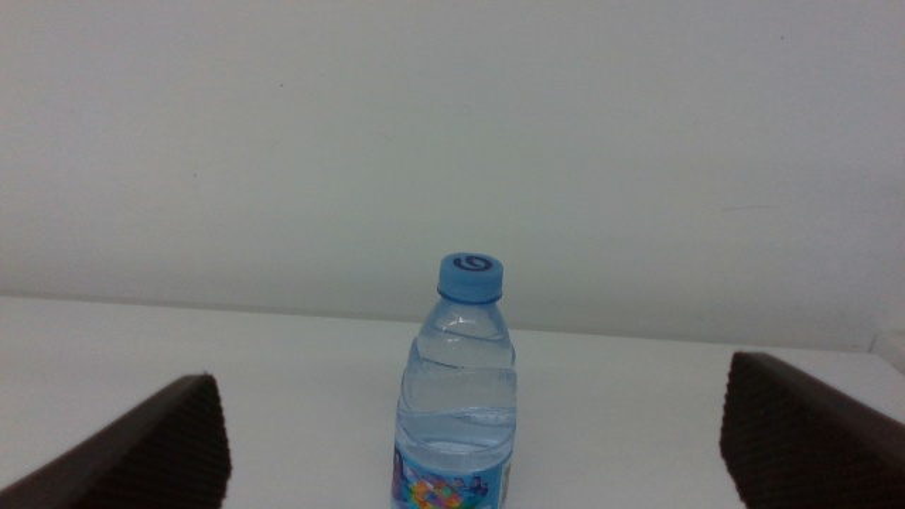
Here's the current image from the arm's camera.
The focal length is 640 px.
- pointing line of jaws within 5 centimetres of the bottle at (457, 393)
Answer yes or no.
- no
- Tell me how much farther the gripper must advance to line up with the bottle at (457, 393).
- about 20.2 centimetres
